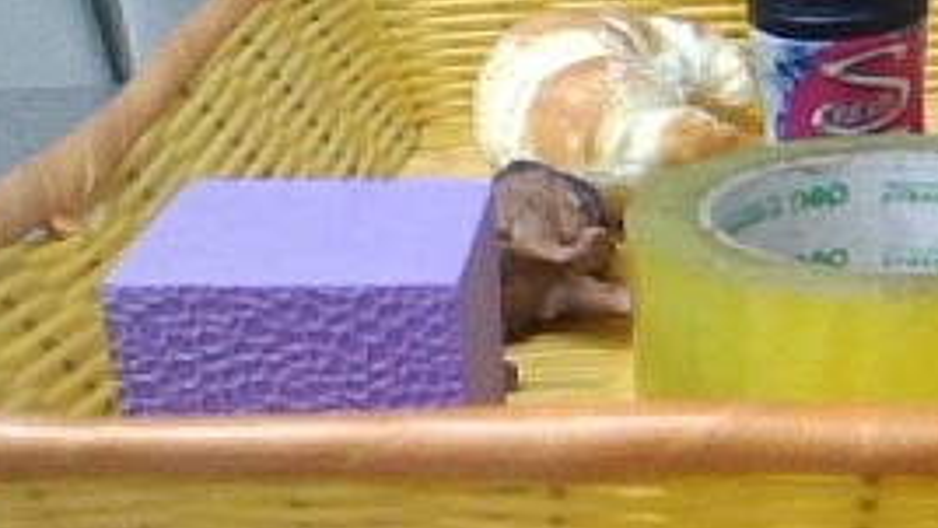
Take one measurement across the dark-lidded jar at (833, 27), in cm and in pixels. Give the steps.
Physical size ≈ 4.5 cm
Endpoints: (750, 27), (922, 27)
Size in the image = 922 - 750 = 172 px
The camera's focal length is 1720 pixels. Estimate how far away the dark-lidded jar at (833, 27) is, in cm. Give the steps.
Distance from the camera = focal length * physical size / size in the image = 1720 * 4.5 / 172 = 45.0 cm
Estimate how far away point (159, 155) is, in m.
0.44
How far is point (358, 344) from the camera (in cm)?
29.6
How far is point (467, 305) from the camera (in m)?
0.30
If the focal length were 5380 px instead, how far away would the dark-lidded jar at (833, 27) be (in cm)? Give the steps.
Distance from the camera = focal length * physical size / size in the image = 5380 * 4.5 / 172 = 140.8 cm
